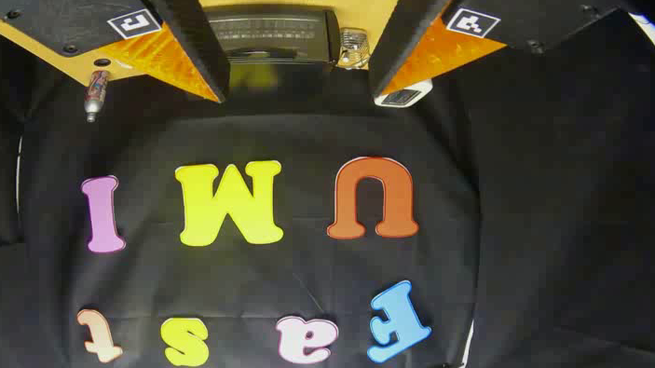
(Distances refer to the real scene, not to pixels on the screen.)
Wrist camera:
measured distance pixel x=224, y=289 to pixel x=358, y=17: 99.0 centimetres.
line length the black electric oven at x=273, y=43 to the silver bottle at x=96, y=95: 52.5 centimetres.
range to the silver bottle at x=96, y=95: 60.3 centimetres.
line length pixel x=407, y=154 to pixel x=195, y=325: 100.2 centimetres.
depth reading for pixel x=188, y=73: 11.0 centimetres.
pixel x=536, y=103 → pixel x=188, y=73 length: 99.4 centimetres.
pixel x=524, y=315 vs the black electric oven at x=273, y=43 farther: Pixel x=524, y=315.
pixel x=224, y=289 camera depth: 88.3 centimetres.
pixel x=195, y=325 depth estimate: 84.9 centimetres.
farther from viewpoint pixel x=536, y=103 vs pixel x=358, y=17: Pixel x=536, y=103.
